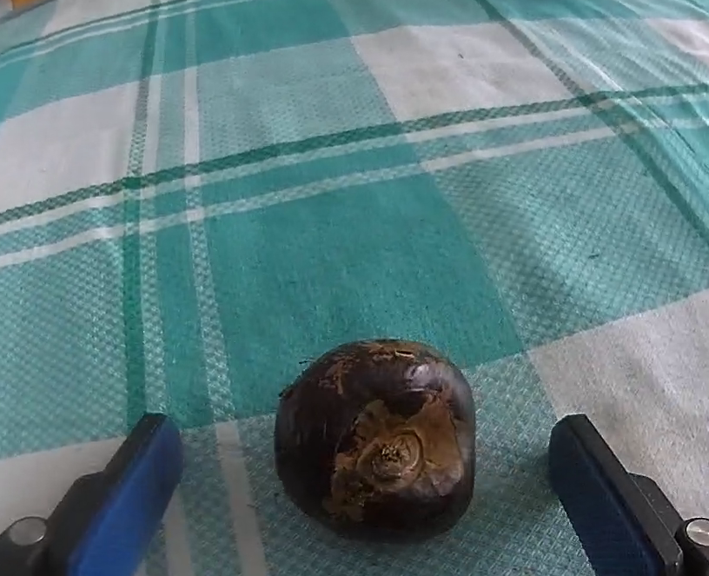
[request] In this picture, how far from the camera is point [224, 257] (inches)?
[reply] 6.1in.
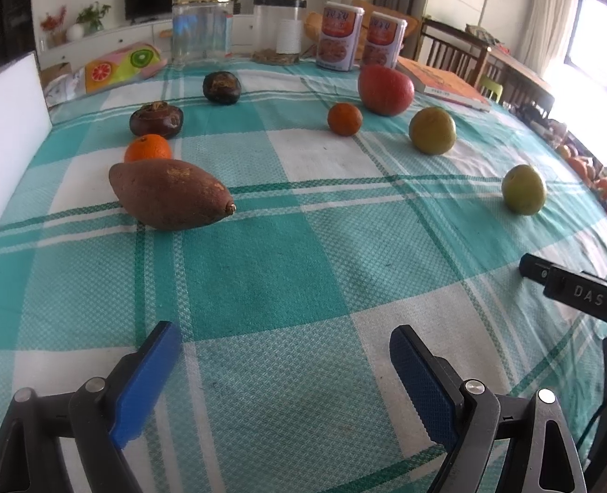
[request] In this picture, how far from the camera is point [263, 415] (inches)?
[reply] 3.9in.
